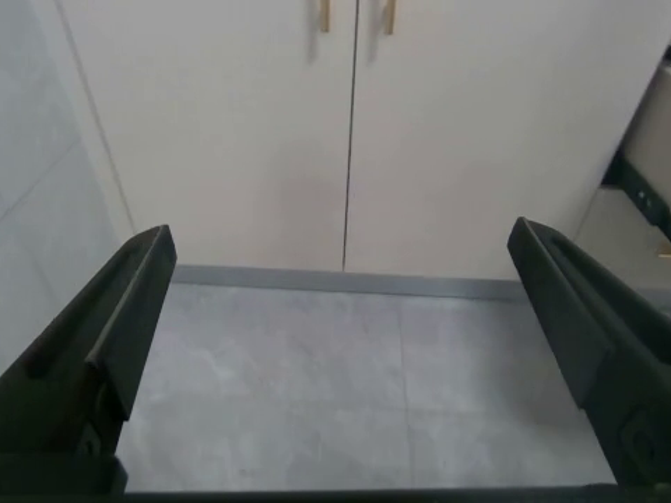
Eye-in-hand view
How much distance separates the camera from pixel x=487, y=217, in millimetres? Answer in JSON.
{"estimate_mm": 805}

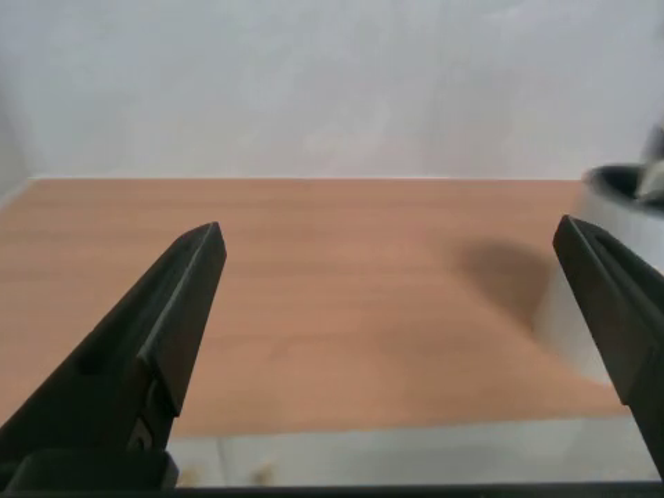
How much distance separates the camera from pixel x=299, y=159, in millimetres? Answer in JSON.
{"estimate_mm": 896}

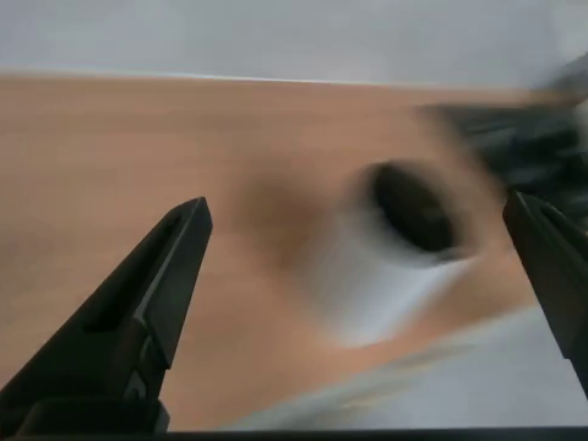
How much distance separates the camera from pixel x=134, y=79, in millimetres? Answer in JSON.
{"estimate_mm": 703}

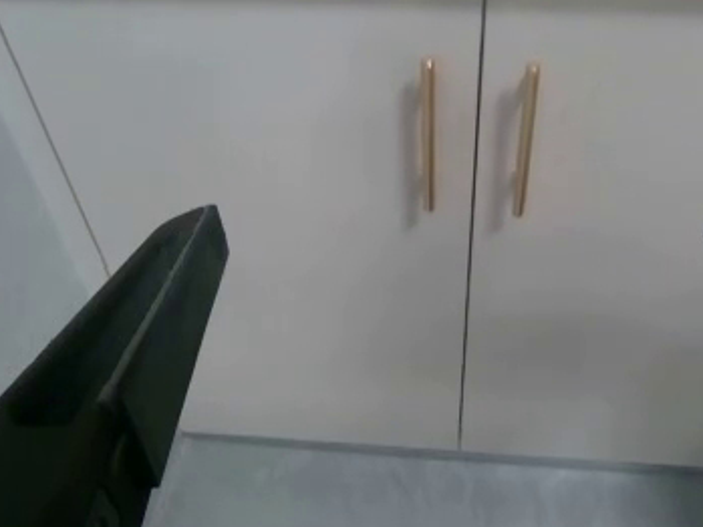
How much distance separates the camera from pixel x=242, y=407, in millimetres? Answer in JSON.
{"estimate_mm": 922}

